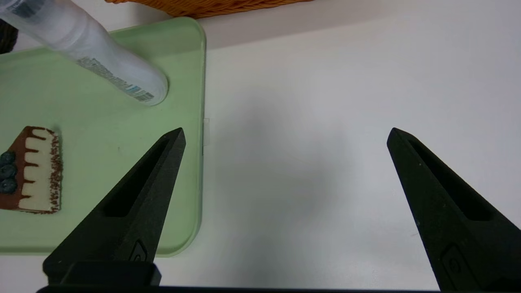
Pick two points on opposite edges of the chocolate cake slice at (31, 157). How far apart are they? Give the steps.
Physical span ≈ 9.4 cm
Endpoints: (31, 126), (31, 212)
Span in pixels = 212 − 126 = 86 px
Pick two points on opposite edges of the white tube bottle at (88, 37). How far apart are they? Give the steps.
Physical span ≈ 3.8 cm
Endpoints: (74, 62), (98, 22)
Span in pixels = √((98 − 74)² + (62 − 22)²) = 47 px
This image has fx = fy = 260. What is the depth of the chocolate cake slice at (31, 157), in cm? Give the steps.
Depth = focal length × physical span / span in pixels = 260 × 9.4 / 86 = 28.4 cm
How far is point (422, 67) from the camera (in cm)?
24.7
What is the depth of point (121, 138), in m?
0.307
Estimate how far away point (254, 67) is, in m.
0.289
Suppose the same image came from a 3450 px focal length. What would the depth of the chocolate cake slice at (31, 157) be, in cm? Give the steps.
Depth = focal length × physical span / span in pixels = 3450 × 9.4 / 86 = 377.1 cm
